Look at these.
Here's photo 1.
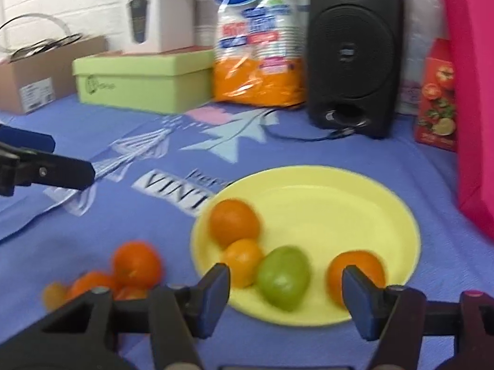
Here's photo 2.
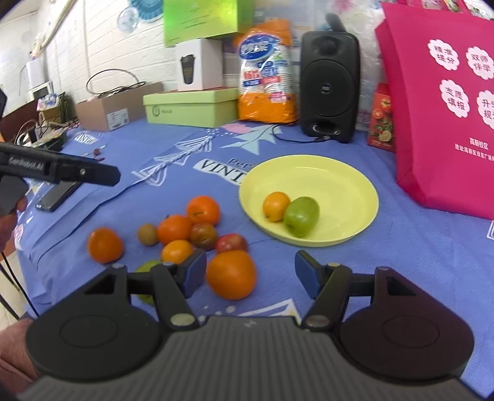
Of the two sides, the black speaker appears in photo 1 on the right.
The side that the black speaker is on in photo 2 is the right.
